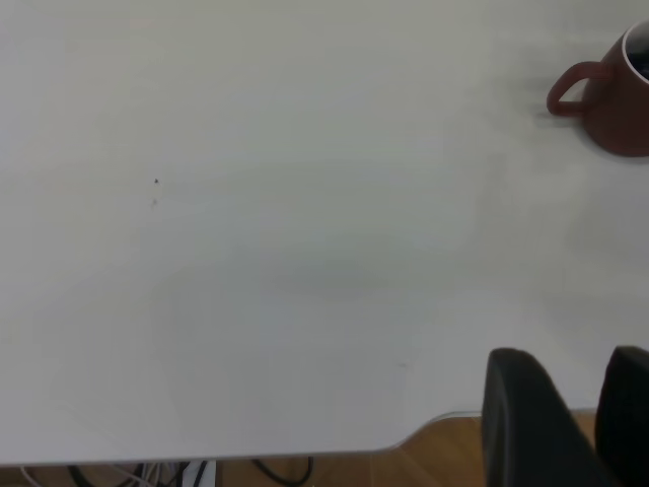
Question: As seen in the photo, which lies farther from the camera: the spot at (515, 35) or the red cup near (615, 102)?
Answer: The spot at (515, 35)

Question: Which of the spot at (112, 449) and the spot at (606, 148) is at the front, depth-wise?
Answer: The spot at (112, 449)

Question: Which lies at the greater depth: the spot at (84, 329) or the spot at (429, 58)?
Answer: The spot at (429, 58)

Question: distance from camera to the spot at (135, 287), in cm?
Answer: Approximately 51.2 centimetres

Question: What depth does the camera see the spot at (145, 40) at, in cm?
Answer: Approximately 62.7 centimetres

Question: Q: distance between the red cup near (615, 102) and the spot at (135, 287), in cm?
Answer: Approximately 42.2 centimetres

